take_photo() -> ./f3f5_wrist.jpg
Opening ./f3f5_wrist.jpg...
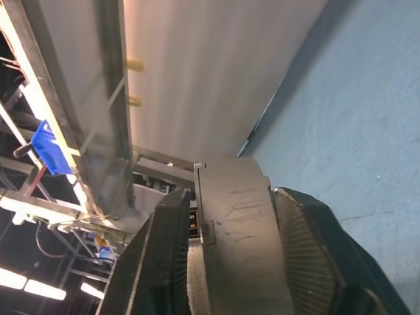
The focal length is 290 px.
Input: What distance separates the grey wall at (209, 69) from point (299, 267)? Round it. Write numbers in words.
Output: Eighty centimetres.
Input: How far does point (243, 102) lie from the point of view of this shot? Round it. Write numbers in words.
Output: Eighty-nine centimetres.
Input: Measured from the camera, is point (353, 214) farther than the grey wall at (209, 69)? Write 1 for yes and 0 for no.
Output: 0
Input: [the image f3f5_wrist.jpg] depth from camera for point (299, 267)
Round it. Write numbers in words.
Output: Seven centimetres.
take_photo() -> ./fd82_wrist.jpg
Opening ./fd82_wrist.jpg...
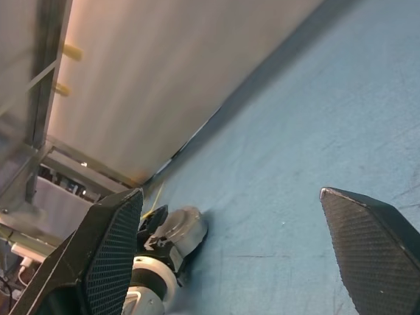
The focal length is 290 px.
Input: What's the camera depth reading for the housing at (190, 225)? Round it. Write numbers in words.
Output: Forty centimetres.
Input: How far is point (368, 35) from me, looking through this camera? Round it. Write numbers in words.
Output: Thirty-four centimetres.
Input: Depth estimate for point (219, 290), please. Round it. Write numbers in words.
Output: Thirty-one centimetres.
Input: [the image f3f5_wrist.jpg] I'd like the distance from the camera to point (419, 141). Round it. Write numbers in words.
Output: Twenty-four centimetres.
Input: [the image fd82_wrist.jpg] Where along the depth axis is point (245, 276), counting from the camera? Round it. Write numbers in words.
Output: Twenty-nine centimetres.
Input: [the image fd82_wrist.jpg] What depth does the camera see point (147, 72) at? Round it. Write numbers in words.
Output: Seventy-six centimetres.
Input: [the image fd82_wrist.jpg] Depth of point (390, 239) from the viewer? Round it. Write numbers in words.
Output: Seven centimetres.
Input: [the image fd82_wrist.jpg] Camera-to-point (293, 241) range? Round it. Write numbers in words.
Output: Twenty-six centimetres.
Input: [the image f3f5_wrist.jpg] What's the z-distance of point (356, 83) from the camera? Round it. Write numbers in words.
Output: Thirty-seven centimetres.
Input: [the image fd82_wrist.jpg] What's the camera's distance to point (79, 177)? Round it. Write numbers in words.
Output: One hundred five centimetres.
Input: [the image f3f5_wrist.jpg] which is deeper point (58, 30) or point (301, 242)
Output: Point (58, 30).
